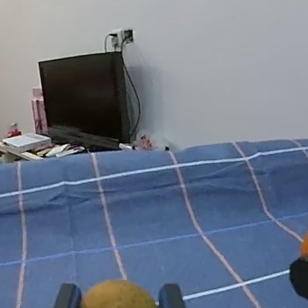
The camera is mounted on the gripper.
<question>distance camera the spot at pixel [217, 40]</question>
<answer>roughly 1.3 m</answer>
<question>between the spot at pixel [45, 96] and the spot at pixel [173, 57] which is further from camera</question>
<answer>the spot at pixel [45, 96]</answer>
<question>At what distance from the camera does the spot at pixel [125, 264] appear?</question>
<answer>roughly 0.3 m</answer>
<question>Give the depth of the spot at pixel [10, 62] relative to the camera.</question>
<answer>roughly 2.8 m</answer>
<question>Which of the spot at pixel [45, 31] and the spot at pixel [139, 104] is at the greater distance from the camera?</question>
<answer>the spot at pixel [45, 31]</answer>
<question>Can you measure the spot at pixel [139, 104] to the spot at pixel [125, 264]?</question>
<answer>roughly 1.5 m</answer>
